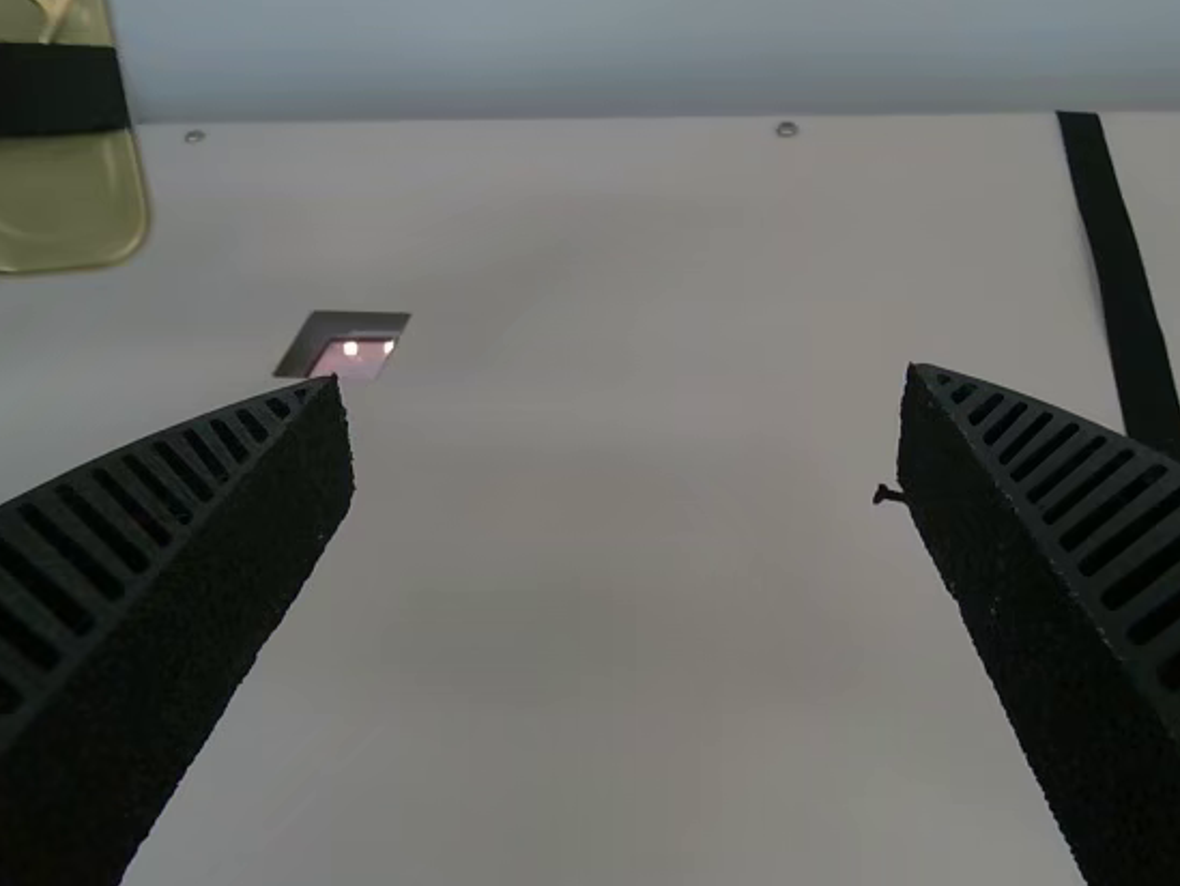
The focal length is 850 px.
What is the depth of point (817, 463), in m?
0.372
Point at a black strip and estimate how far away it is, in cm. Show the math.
Location: (46, 91)
Endpoints: (59, 46), (59, 134)
Apparent size = 134 − 46 = 88 px
True size ≈ 2.5 cm
Distance from the camera = focal length × true size / apparent size = 850 × 2.5 / 88 = 24.1 cm
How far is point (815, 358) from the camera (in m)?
0.414
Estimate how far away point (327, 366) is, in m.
0.450
